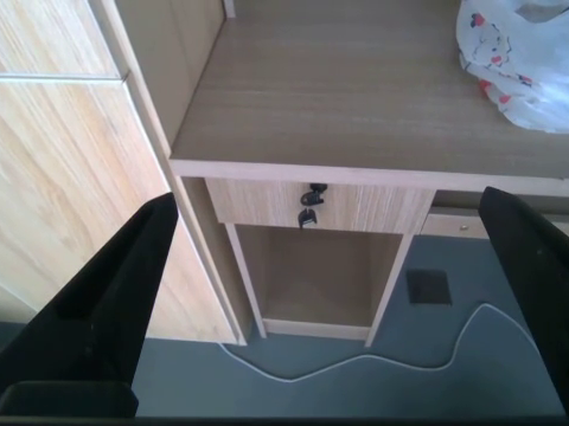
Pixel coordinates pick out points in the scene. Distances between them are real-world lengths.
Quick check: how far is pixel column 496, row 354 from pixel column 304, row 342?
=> About 50.6 centimetres apart.
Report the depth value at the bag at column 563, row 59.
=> Estimated at 38.2 centimetres.
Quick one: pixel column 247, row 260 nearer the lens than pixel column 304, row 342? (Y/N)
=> Y.
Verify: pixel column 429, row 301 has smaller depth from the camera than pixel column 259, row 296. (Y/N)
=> N.
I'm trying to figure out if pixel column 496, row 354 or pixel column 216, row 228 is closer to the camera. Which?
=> Pixel column 216, row 228 is in front.
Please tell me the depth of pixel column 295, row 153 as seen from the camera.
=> Looks like 46.5 centimetres.
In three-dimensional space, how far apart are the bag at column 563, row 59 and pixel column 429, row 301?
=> Estimated: 83.0 centimetres.
